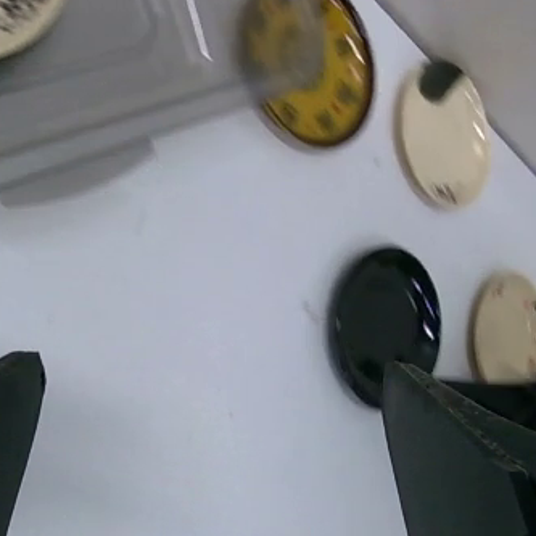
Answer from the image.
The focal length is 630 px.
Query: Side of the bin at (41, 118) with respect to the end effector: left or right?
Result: left
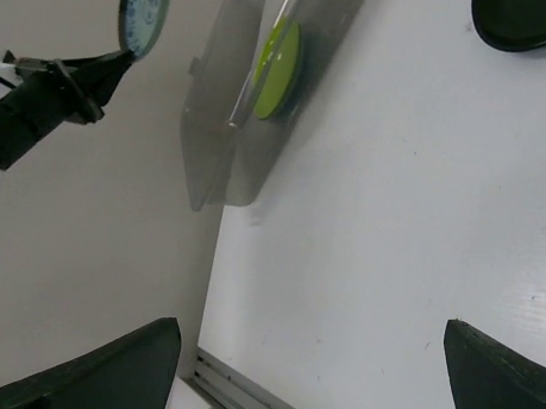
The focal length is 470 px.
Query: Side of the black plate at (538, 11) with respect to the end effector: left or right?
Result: right
